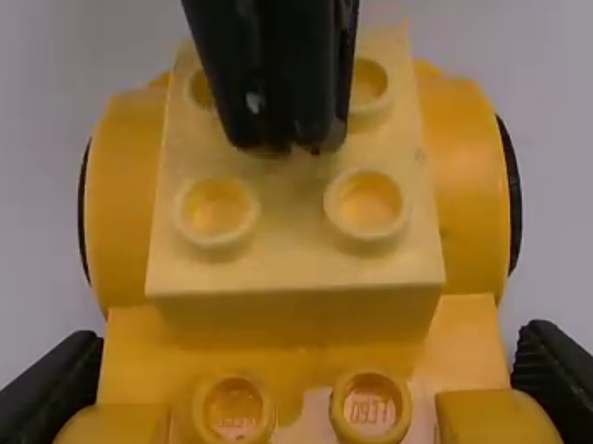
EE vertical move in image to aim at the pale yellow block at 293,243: Up.
